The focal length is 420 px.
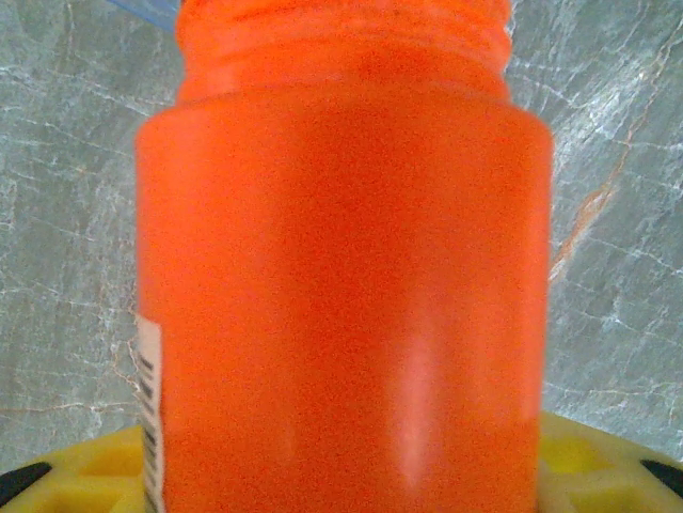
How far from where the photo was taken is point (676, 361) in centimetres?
13.0

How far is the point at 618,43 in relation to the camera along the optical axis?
0.094m

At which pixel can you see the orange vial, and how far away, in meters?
(342, 277), 0.049 meters

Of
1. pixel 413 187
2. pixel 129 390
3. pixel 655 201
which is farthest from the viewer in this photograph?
pixel 129 390

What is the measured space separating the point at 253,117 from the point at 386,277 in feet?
0.080

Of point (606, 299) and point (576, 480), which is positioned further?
point (606, 299)

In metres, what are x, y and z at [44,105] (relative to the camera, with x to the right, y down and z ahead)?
(-0.068, -0.035, 0.096)

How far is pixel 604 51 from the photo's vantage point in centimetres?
9.4

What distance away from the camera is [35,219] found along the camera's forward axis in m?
0.107

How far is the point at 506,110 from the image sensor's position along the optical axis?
0.178ft

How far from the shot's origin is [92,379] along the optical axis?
0.128 metres

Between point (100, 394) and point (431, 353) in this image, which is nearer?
point (431, 353)

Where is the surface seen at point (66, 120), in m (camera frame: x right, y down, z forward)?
(-0.063, -0.032, 0.098)

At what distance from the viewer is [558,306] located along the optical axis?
121 millimetres

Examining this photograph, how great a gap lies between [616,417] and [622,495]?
99mm

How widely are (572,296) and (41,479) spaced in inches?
5.03

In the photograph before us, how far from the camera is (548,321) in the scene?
123 mm

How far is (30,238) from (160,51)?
60 millimetres
